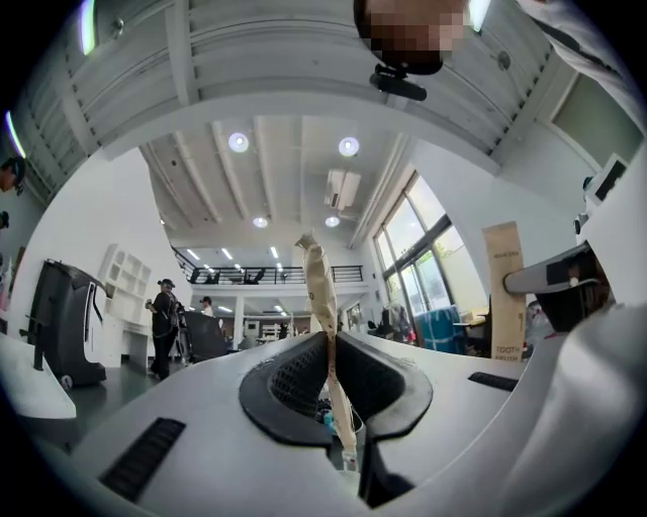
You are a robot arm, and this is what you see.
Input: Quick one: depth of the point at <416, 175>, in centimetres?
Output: The camera is 347.6cm from the point at <416, 175>.
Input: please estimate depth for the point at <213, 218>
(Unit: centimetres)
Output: I'd estimate 565.3cm.
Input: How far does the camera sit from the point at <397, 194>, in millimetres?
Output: The camera is 4233mm from the point at <397, 194>.
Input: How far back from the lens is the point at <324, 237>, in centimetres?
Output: The depth is 674.2cm.
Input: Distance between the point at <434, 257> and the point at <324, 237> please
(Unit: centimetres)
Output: About 454.1cm.
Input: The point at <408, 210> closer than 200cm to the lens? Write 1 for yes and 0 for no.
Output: 0
